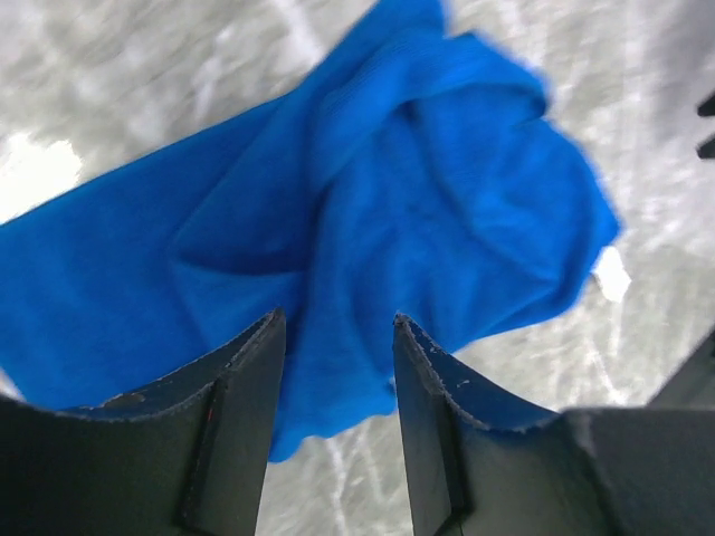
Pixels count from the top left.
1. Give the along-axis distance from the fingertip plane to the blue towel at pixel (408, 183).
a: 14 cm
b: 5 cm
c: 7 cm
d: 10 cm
d: 10 cm
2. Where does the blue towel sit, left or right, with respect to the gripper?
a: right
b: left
a: right
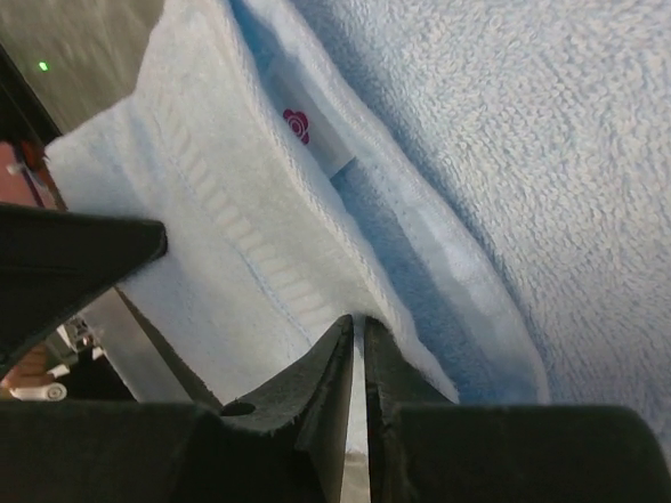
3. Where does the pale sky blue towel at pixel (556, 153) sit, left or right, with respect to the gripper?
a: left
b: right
b: right
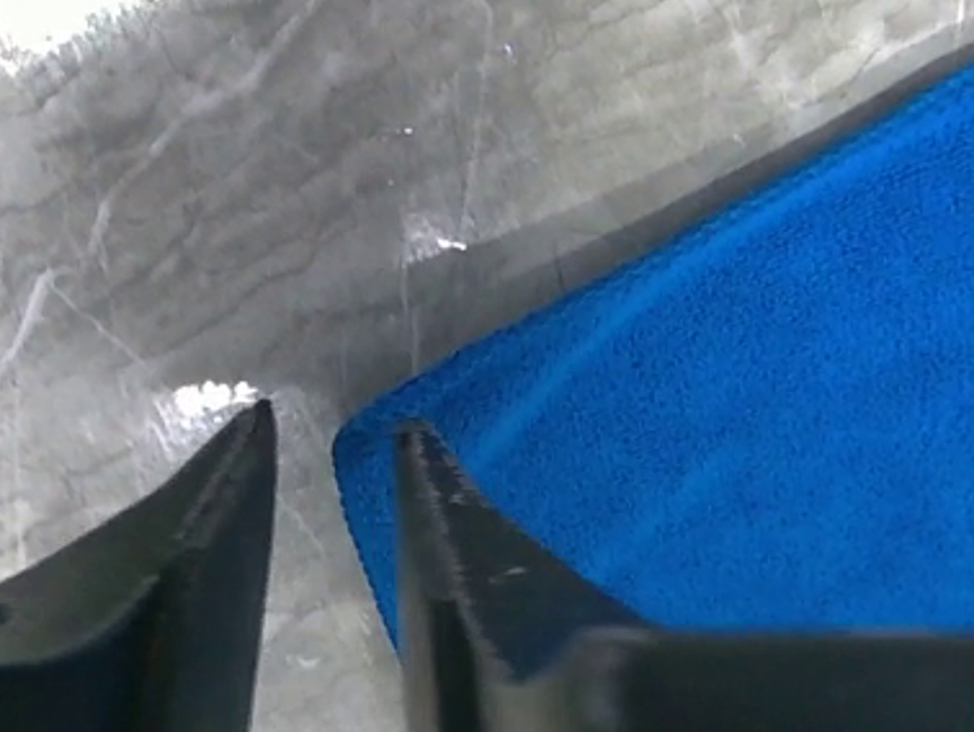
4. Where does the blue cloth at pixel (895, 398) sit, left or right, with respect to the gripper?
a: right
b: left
a: right
